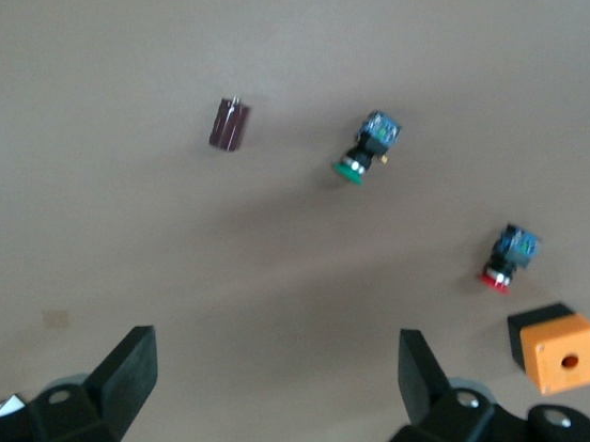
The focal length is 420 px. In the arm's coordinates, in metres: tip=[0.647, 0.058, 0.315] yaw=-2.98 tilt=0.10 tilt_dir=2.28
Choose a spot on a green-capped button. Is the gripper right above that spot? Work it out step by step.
Green-capped button: pixel (365, 148)
Spot straight below the gripper: (281, 185)
Error right in the picture ≈ 0.090 m
Error up in the picture ≈ 0.042 m
Picture right, in the arm's axes = (cos(yaw), sin(yaw)) = (cos(-2.98), sin(-2.98)) = (-0.987, -0.161)
Picture up, in the arm's axes = (-sin(yaw), cos(yaw)) = (0.161, -0.987)
Move = error right × picture right + error up × picture up = 0.090 × (-0.987, -0.161) + 0.042 × (0.161, -0.987) = (-0.082, -0.056) m
New position = tip + move = (0.647, 0.058) + (-0.082, -0.056) = (0.565, 0.002) m
Distance to move = √((-0.082)² + (-0.056)²) = 0.099 m
Lined up (within 0.02 m)? 0.099 ≥ 0.02, so no
